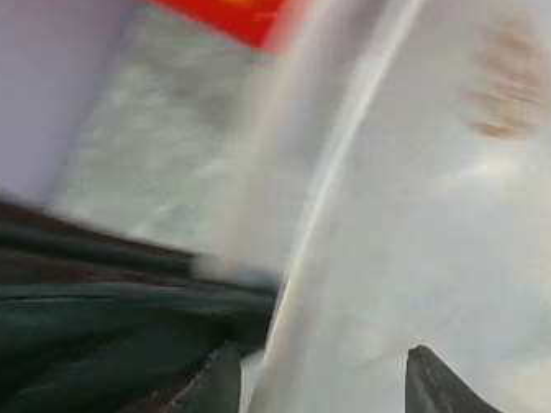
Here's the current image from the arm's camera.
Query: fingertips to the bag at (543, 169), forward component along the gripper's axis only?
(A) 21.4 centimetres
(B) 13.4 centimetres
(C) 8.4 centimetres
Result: A
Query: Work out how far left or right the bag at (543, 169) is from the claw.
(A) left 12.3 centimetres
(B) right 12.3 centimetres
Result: B
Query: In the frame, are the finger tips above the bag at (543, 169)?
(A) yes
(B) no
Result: B
